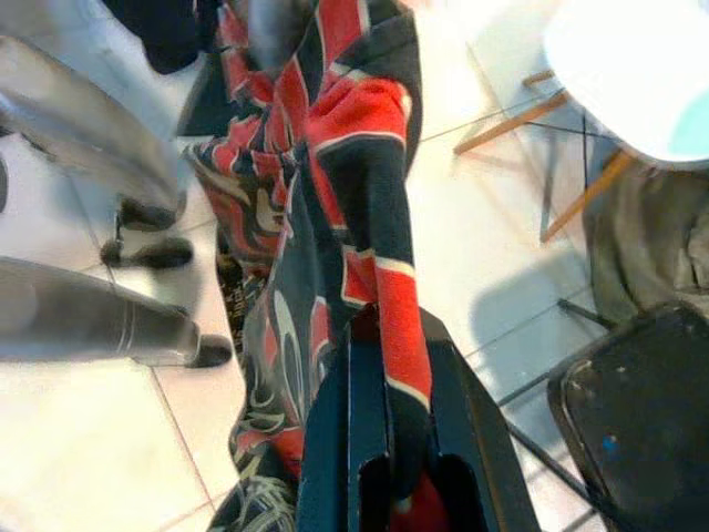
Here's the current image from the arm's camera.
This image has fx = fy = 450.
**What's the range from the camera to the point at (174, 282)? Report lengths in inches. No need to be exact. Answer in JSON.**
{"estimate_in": 37}

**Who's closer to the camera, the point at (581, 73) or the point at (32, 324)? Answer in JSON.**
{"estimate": "point at (32, 324)"}

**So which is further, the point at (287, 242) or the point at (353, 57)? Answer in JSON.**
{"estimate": "point at (287, 242)"}

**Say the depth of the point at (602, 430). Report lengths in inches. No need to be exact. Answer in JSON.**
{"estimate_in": 28}

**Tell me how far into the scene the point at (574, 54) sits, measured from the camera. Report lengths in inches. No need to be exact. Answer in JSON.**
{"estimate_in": 33}

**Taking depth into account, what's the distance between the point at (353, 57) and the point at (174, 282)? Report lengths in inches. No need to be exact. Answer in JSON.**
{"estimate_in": 37}

